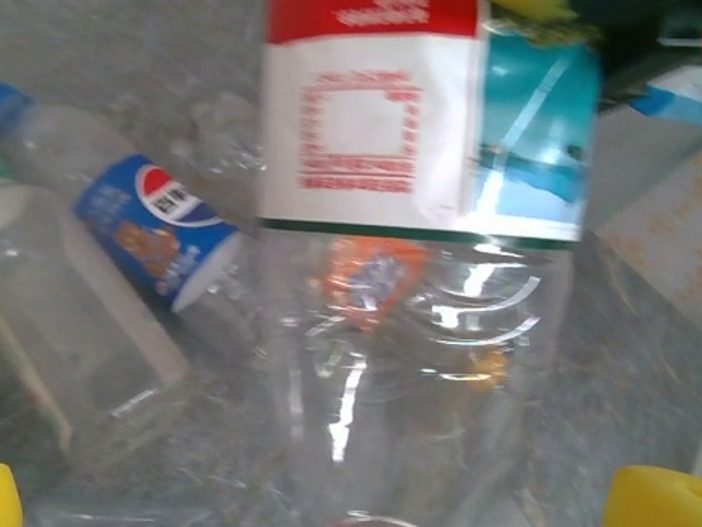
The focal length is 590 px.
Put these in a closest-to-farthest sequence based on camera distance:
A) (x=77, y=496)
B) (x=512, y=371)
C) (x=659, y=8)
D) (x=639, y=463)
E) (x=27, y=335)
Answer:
(x=659, y=8) → (x=512, y=371) → (x=27, y=335) → (x=77, y=496) → (x=639, y=463)

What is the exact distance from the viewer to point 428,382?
123 millimetres

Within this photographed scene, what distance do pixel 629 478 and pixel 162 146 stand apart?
39.2cm

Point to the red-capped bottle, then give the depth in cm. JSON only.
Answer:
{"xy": [416, 138], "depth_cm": 10.8}

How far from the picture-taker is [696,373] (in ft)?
1.802

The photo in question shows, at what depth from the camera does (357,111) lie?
0.110 m

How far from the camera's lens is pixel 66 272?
0.262 meters

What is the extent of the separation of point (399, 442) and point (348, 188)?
5.6 cm

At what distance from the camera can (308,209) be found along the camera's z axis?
11.6 cm

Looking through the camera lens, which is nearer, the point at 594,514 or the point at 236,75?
the point at 594,514

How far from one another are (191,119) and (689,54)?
1.295 feet

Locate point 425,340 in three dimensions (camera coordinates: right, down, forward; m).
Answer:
(0.015, 0.015, 0.119)

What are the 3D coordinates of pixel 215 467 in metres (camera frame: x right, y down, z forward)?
(-0.071, 0.106, 0.300)

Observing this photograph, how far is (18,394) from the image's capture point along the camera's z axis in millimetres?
276

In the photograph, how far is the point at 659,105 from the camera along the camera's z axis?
1.044ft

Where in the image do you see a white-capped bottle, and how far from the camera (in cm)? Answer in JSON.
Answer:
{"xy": [11, 289], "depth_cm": 24.8}

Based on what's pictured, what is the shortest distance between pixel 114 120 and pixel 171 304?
0.582ft

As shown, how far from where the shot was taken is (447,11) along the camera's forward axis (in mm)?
106

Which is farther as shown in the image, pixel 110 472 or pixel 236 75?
pixel 236 75

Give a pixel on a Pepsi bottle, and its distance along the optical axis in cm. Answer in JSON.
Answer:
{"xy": [153, 236], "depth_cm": 30.7}
